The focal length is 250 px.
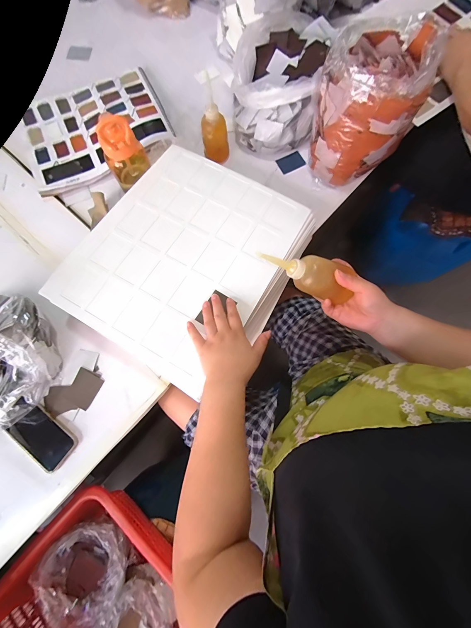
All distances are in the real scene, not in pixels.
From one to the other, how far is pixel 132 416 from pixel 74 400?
5.14 inches

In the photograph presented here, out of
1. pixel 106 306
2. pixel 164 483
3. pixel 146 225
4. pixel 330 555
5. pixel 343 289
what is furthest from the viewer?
pixel 164 483

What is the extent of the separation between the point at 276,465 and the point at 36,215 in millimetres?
755

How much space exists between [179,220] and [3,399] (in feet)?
1.488

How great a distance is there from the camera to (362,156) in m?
0.549

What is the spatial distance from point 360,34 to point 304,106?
13.9cm

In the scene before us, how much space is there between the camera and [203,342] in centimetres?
41.3

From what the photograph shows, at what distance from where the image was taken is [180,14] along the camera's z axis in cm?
78.4

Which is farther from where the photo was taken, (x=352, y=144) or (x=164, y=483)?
(x=164, y=483)

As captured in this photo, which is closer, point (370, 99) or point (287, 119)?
point (370, 99)

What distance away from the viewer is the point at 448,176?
672 mm

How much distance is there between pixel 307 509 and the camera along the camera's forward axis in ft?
0.693

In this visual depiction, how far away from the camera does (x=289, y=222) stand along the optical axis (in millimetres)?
524

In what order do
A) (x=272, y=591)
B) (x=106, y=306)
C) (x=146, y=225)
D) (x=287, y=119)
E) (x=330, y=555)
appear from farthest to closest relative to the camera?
(x=287, y=119), (x=146, y=225), (x=106, y=306), (x=272, y=591), (x=330, y=555)

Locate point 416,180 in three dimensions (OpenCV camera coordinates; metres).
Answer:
(0.529, -0.391, 0.740)

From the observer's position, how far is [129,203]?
52.5 cm

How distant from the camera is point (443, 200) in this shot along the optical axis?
741mm

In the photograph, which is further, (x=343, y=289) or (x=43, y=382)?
(x=43, y=382)

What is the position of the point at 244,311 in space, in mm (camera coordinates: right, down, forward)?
(16, -4, 454)

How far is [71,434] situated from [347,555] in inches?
20.59

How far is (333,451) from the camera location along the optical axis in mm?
232

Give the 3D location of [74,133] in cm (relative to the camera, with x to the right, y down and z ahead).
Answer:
(-42.2, -47.3, 66.3)

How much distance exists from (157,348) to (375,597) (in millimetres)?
373
